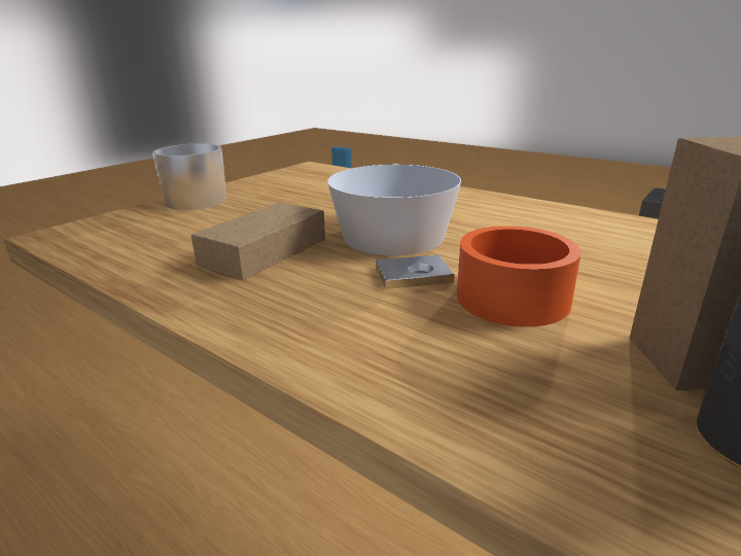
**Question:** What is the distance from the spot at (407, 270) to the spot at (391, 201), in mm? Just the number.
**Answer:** 68

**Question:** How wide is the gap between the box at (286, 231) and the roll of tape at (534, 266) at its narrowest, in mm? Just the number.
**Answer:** 175

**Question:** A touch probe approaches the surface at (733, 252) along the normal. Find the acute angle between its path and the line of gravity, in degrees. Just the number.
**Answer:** 90

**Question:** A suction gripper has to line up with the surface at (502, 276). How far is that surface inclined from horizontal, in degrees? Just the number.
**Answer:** 90

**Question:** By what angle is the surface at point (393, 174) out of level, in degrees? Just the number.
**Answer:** 78

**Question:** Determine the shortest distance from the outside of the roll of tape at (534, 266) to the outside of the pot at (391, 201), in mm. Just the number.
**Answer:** 64

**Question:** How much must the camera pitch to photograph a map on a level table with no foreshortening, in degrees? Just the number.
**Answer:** 65

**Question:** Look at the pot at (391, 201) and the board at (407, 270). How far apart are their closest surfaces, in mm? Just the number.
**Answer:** 23

